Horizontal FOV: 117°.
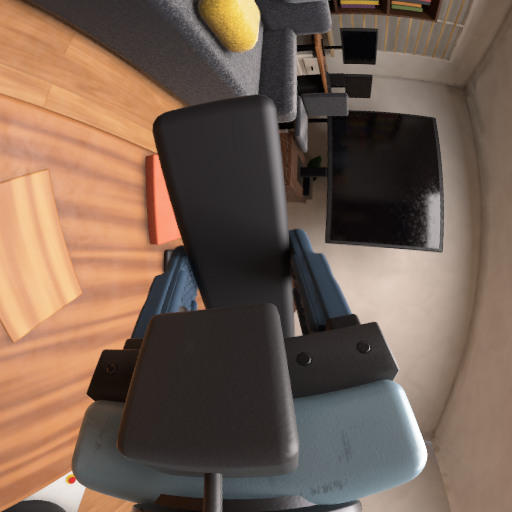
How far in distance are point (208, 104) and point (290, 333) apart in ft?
0.508

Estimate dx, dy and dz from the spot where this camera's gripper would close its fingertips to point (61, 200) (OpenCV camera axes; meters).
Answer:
(-0.304, -0.090, 0.157)

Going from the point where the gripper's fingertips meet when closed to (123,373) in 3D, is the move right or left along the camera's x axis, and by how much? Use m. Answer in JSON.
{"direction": "left", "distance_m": 0.032}

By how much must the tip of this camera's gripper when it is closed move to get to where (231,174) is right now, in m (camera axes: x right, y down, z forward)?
(-0.002, -0.038, -0.046)

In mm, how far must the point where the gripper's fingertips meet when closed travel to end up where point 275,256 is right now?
28

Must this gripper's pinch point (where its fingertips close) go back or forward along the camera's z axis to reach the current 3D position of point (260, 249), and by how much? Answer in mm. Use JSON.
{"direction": "back", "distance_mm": 23}

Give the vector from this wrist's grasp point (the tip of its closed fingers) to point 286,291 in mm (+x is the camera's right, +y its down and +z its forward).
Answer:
(28, 22, -4)

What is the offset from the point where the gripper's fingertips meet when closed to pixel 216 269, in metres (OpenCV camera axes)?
(-0.013, 0.008, -0.017)

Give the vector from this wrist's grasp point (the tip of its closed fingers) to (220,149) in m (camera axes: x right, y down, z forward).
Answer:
(-0.006, -0.048, -0.052)

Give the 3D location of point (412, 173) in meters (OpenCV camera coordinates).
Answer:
(1.536, -0.809, 2.049)

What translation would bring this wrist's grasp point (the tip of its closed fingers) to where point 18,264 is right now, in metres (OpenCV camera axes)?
(-0.329, 0.012, 0.087)

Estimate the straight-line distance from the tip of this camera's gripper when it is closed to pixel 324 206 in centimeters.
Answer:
322.8

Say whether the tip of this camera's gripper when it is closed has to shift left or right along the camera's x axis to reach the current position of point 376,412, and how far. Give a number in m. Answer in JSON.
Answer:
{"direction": "right", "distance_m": 0.038}

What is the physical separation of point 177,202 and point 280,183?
5.2 centimetres

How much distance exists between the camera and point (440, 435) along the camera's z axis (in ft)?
7.849

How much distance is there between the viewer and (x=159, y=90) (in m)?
1.055

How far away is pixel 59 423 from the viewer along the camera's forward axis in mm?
284

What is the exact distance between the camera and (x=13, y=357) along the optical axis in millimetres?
229

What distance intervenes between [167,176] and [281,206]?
5.8 centimetres

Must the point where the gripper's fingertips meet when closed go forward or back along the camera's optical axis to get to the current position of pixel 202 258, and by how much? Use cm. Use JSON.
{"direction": "back", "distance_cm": 2.1}
